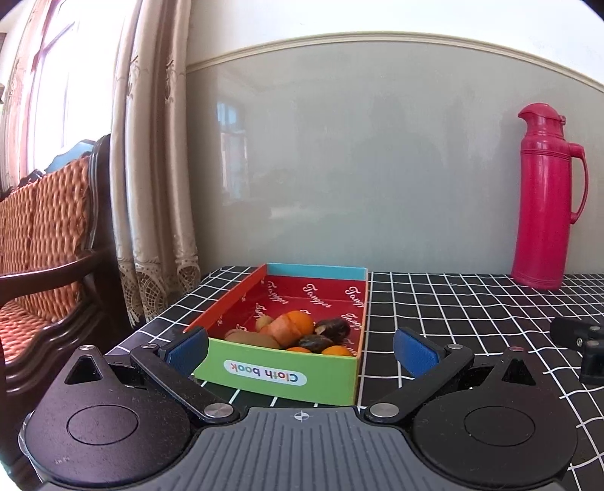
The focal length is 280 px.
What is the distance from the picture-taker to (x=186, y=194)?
62.3 cm

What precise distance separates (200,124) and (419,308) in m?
0.657

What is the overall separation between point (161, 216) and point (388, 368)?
586 millimetres

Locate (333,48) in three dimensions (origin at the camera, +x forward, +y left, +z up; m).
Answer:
(0.512, -0.073, 0.483)

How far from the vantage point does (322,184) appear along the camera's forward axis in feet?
1.992

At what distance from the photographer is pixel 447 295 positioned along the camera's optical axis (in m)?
0.449

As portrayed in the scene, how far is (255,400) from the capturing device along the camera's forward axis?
0.239 m

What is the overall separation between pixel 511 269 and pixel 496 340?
34.4 cm

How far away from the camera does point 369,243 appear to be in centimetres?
61.4

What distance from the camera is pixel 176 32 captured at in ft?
1.589

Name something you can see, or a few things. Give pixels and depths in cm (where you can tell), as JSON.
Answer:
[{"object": "curtain", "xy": [150, 181], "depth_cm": 56.6}, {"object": "tall pink thermos", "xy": [546, 197]}, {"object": "brown kiwi", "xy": [250, 338]}, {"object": "shallow cardboard box", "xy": [281, 378], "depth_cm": 23.2}]

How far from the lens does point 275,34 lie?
0.530 meters

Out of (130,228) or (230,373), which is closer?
(230,373)

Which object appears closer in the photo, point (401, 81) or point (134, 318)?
point (401, 81)

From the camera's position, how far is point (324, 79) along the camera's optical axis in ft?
1.772

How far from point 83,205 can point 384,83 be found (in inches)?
32.23

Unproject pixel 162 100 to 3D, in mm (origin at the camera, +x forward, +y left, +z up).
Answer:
(543, 336, 387)

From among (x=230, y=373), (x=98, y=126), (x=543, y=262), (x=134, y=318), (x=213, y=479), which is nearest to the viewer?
(x=213, y=479)
